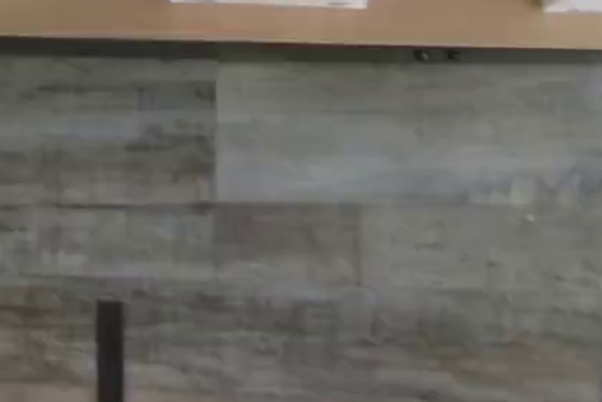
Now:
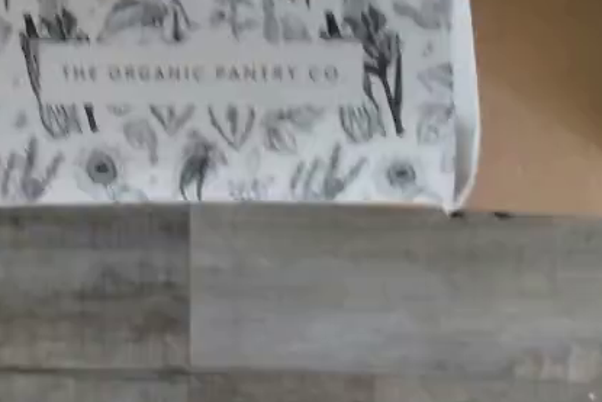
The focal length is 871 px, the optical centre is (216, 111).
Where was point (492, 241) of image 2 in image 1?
[450, 99]
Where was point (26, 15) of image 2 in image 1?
out of view
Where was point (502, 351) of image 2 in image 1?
[459, 184]
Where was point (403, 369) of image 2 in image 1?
[382, 199]
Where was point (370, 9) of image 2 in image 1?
out of view
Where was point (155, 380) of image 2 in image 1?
[188, 213]
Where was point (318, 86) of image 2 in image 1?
out of view
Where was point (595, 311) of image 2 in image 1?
[530, 151]
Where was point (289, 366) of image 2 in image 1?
[293, 199]
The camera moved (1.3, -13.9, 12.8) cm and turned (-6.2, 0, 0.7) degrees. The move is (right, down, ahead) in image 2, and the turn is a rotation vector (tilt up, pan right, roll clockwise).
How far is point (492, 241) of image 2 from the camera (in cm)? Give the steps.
Same point in image 1: (450, 99)
Lens distortion: small
With the camera's turn undone = (450, 99) rotated by (6.2, 0, -0.7) degrees = (451, 1)
Disparity in y = 1 - 241 = -240 px
Pixels from centre = 1 - 111 = -110 px
Depth = (focal length * move down - pixels from centre * move ahead) / disparity = (871 * (-13.9) - (-110) * 12.8) / (-240) = (-12106.9 - (-1408)) / (-240) = -10698.9 / (-240) = 44.6 cm
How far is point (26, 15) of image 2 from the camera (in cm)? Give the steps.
Same point in image 1: out of view, so can't triangulate
Depth ~ 20.8 cm
